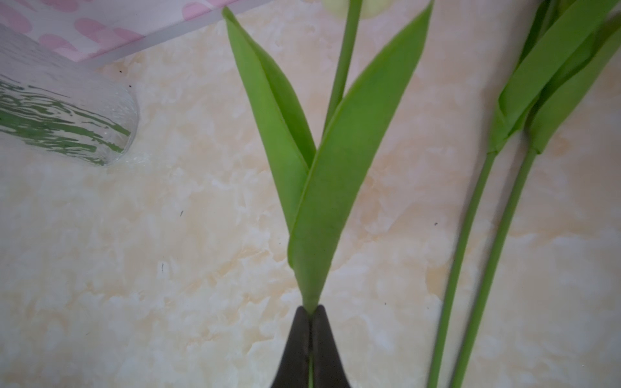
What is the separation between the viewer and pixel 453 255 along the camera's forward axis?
0.478 feet

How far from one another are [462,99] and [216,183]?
20.3cm

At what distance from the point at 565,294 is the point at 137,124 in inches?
14.22

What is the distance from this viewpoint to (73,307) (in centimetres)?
21.1

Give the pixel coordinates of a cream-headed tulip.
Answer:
(323,202)

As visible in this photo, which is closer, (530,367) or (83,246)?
(530,367)

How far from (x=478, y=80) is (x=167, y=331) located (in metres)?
0.308

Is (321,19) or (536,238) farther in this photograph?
(321,19)

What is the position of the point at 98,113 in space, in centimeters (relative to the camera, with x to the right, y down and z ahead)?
(-18.3, -6.6, 18.8)

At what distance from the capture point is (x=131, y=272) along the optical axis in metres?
0.201

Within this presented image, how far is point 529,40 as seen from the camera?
139 millimetres

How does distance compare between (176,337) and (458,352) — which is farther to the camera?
(176,337)

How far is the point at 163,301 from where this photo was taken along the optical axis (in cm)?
19.0

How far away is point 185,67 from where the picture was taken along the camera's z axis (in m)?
0.216

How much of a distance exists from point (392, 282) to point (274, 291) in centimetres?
8.8

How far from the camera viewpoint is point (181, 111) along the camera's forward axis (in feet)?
0.690

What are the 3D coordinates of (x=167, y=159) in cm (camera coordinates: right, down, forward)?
(-13.5, -3.2, 20.7)

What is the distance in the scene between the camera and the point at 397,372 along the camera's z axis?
0.475 feet
